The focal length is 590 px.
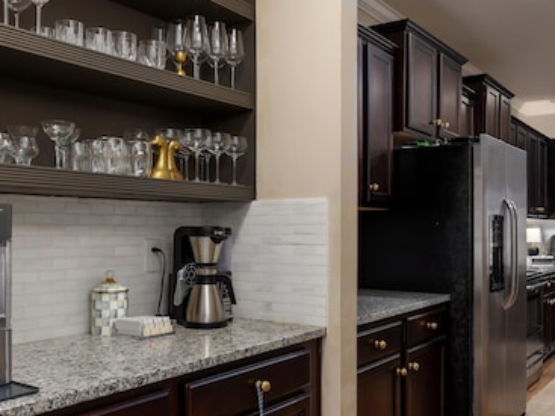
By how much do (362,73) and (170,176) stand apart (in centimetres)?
127

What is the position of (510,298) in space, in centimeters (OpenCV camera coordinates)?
(133, 52, 330)

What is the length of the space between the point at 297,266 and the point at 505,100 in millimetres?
3408

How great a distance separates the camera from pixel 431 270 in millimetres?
3167

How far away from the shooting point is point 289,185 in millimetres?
2245

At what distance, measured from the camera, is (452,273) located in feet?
10.1

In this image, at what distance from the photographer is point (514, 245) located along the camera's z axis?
334 centimetres

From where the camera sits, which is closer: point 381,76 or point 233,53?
point 233,53

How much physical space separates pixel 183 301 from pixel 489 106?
3.19 metres

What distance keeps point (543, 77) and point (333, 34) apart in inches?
163

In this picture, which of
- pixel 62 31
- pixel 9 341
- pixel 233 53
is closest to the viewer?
pixel 9 341

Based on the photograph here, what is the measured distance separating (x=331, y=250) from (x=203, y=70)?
0.93 m

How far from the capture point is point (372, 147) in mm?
3000

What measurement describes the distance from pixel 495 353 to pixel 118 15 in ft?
8.13

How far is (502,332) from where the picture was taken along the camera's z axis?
10.6 ft

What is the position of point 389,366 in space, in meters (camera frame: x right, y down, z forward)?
(0.50, 0.71, 2.60)

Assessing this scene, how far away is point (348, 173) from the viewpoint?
7.13 ft

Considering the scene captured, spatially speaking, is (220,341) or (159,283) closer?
(220,341)

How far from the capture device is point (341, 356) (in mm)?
2101

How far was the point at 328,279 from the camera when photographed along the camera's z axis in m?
2.11

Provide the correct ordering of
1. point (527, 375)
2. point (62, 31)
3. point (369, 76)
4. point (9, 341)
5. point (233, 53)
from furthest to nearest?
point (527, 375) > point (369, 76) > point (233, 53) > point (62, 31) > point (9, 341)

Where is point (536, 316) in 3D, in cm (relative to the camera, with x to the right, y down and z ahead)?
(209, 88, 464)

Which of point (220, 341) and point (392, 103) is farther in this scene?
point (392, 103)
